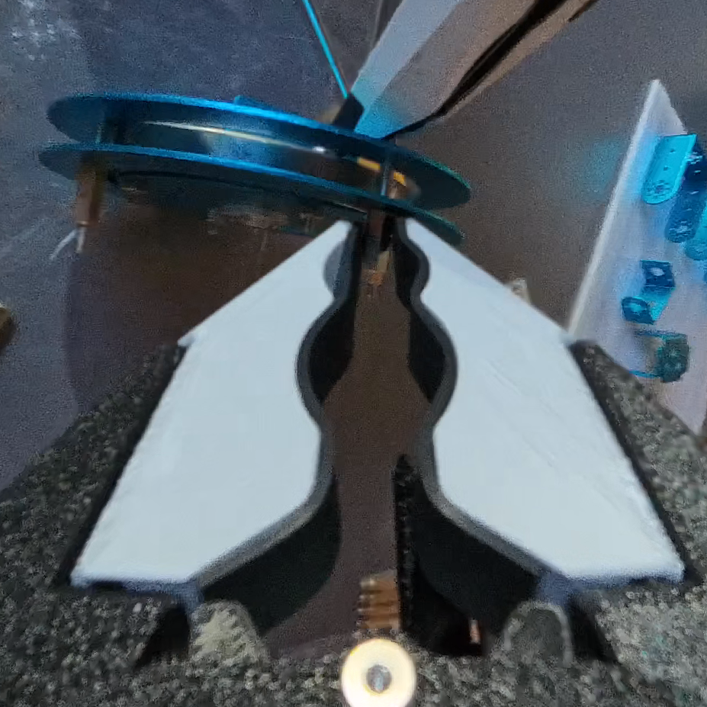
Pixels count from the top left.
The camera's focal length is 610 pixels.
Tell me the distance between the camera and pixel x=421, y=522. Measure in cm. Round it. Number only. 8
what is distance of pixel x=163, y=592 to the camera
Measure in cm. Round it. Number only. 7
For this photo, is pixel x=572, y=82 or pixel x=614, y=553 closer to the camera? pixel x=614, y=553
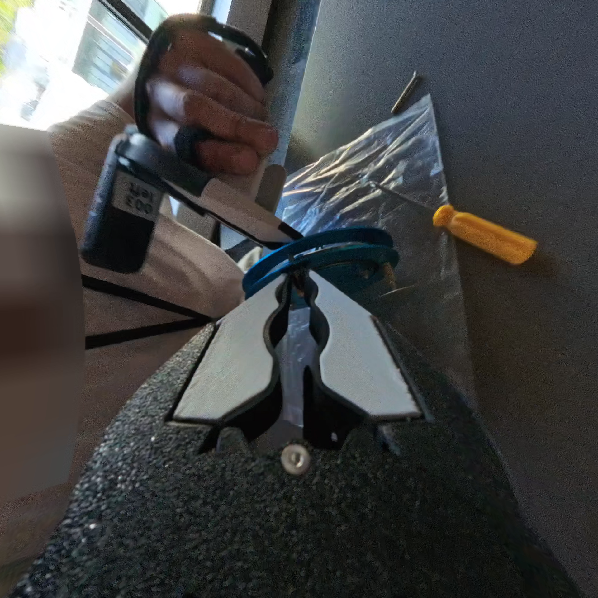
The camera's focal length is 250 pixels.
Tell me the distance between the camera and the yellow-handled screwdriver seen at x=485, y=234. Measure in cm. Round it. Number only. 18
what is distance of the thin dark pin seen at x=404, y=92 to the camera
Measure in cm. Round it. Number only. 25
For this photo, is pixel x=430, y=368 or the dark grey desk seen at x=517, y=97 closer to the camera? pixel x=430, y=368
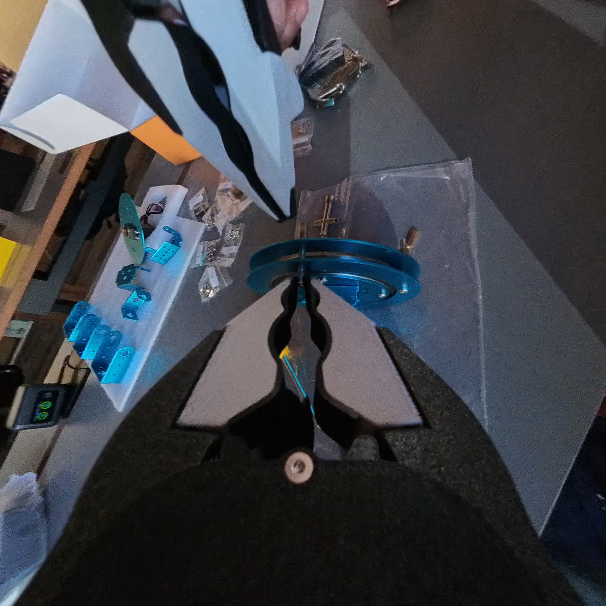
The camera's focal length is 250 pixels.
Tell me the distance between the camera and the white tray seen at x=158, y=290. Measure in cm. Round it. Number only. 41
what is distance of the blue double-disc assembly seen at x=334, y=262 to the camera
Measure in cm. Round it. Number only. 13
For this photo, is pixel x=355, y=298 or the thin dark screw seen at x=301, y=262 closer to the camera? thin dark screw seen at x=301, y=262
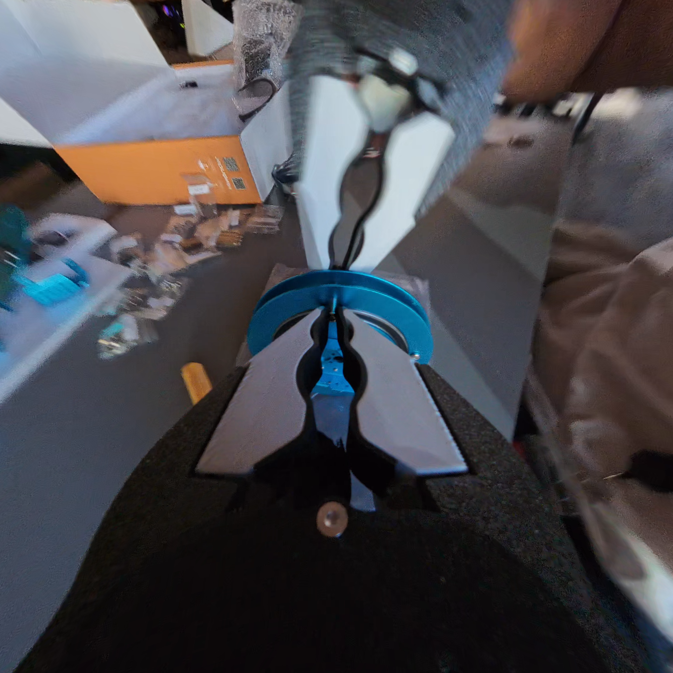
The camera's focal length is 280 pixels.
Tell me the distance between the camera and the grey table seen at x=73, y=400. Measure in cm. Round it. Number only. 26
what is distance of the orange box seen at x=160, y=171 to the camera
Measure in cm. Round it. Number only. 39
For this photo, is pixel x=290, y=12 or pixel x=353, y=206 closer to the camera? pixel x=353, y=206
